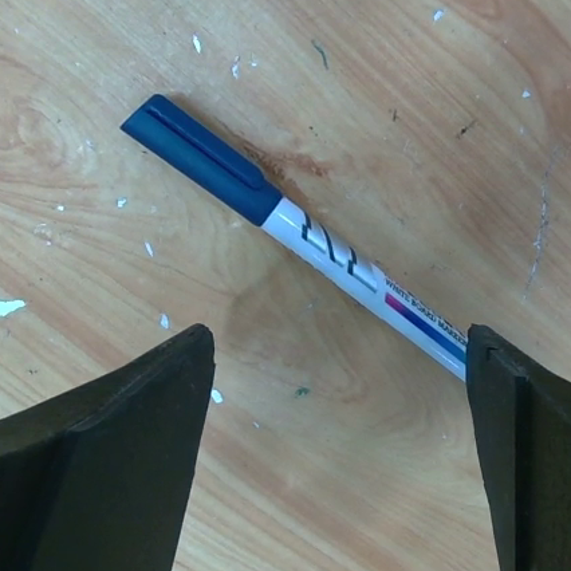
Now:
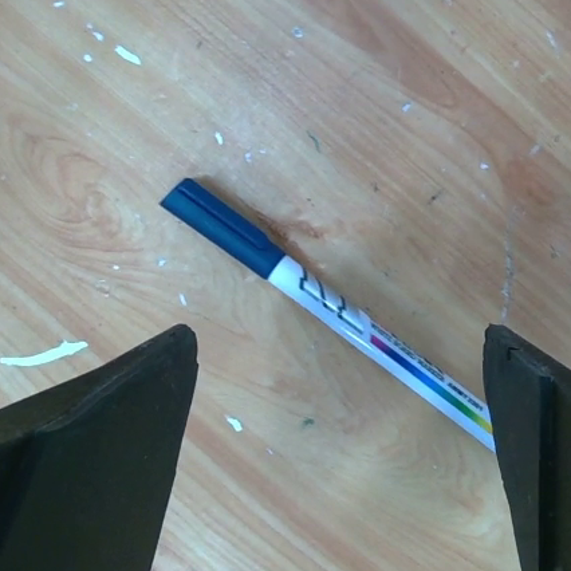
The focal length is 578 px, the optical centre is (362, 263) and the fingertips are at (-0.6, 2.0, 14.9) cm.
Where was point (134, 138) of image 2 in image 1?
[81, 39]
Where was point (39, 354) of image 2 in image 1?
out of view
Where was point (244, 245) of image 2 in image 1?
[234, 185]
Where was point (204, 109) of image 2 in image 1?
[177, 4]
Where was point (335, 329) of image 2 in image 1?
[342, 286]
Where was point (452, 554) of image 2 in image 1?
[455, 525]
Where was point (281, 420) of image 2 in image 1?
[269, 390]
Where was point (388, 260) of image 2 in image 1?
[404, 205]
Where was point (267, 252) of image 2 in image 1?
[261, 193]
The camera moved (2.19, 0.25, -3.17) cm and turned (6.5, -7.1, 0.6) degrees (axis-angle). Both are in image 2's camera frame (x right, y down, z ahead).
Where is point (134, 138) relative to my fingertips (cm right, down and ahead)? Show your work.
Match in image 1: (81, 39)
Lens distortion: small
Without the rotation = (81, 39) rotated by (-6.5, 7.1, -0.6) degrees = (171, 123)
Shift in x = 171 - 134 = 37 px
Pixels from centre = 171 - 362 = -191 px
Depth = (focal length * move right - pixels from centre * move ahead) / shift = (578 * 2.19 - (-191) * (-3.17)) / 37 = (1265.82 - 605.47) / 37 = 660.35 / 37 = 17.8 cm
Right of the camera = (x - centre x) * depth / focal length = (134 - 362) * 17.8 / 578 = -7.0 cm
Down from the camera = (y - centre y) * depth / focal length = (138 - 263) * 17.8 / 578 = -3.8 cm
Offset = (right, down, depth) - fingertips = (-7.0, -3.8, 17.8) - (-0.6, 2.0, 14.9) = (-6.4, -5.8, 2.9) cm
Is that point where the fingertips would close? no
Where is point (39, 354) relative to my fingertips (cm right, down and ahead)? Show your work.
Match in image 1: out of view, so can't triangulate
Depth: about 20.1 cm
Right of the camera = (x - centre x) * depth / focal length = (39 - 362) * 20.1 / 578 = -11.2 cm
Down from the camera = (y - centre y) * depth / focal length = (354 - 263) * 20.1 / 578 = 3.2 cm
Offset = (right, down, depth) - fingertips = (-11.2, 3.2, 20.1) - (-0.6, 2.0, 14.9) = (-10.6, 1.2, 5.2) cm
Is that point where the fingertips would close? no
